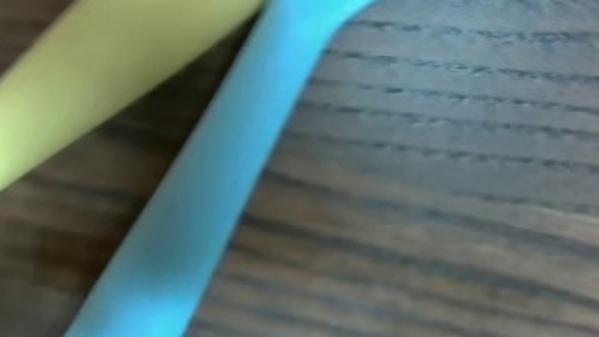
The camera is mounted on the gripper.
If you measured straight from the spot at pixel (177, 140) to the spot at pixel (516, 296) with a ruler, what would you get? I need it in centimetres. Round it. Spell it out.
seven centimetres
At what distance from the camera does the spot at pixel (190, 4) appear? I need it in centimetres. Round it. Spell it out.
eleven centimetres
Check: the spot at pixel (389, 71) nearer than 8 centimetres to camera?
nope
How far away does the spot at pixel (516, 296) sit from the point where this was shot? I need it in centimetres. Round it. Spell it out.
twelve centimetres
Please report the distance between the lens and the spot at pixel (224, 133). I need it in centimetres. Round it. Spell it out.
eleven centimetres
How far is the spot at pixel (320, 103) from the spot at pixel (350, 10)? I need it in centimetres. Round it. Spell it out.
two centimetres
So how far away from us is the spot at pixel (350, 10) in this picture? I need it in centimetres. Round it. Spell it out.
eleven centimetres
